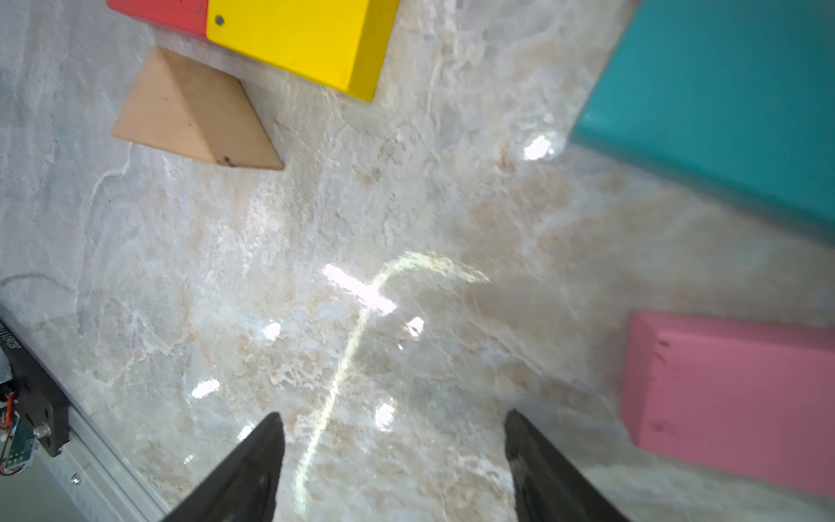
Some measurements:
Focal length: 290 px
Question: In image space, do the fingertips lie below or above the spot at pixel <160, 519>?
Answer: above

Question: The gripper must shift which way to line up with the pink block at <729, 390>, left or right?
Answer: right

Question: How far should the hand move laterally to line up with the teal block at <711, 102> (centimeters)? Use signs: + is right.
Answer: 5.9

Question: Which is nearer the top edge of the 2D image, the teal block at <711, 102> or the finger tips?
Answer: the teal block at <711, 102>

